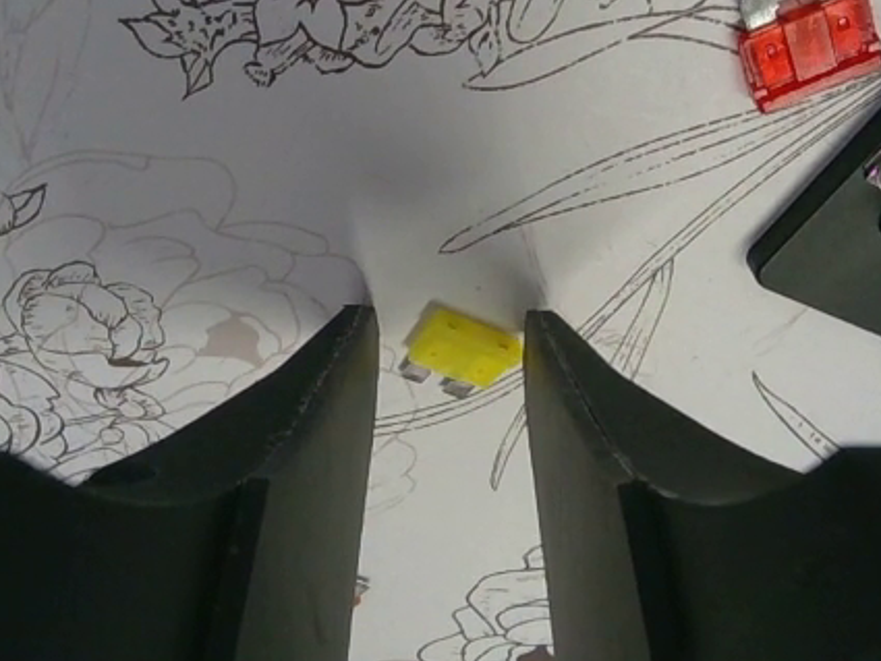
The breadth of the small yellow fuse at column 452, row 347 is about 0.8 inches.
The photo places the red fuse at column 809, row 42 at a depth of 4.6 inches.
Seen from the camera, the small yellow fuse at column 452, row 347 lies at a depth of 6.1 inches.
